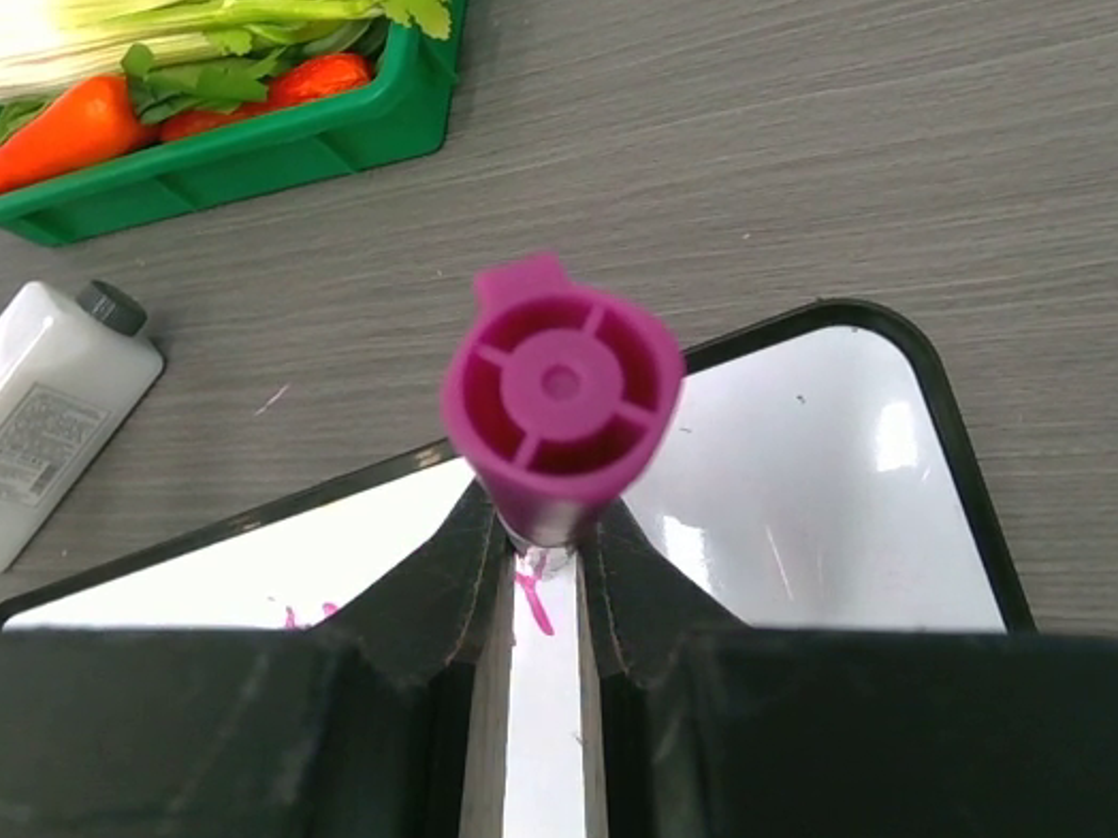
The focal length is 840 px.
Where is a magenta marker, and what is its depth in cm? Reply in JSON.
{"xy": [562, 387], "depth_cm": 6.2}
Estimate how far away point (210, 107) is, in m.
0.436
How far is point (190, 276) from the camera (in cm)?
50.4
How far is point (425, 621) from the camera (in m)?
0.082
